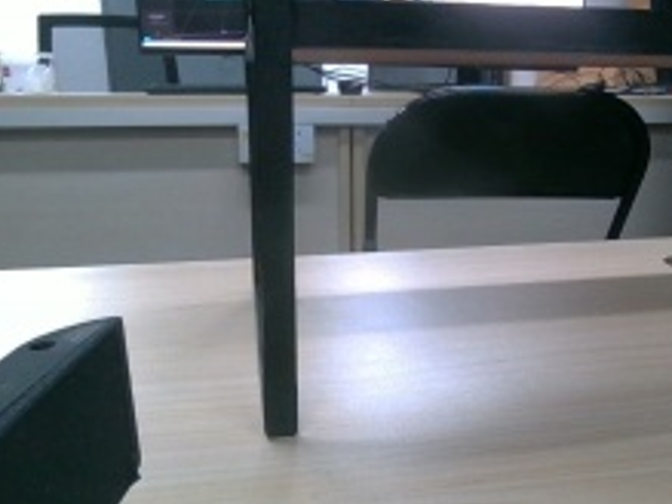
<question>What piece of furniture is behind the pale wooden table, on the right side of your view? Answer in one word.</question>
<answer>Chair</answer>
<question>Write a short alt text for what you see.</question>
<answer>A black frame stands on a light wooden table in an office, with a desk in the background.</answer>
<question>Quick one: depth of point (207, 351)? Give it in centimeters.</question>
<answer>about 38.5 centimeters</answer>
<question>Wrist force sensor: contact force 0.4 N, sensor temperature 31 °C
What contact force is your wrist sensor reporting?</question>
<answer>My wrist sensor is reporting a contact force of 0.4 N.</answer>
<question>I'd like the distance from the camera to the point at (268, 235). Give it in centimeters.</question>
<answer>about 26.5 centimeters</answer>
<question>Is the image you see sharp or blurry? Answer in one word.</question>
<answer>Blurry</answer>
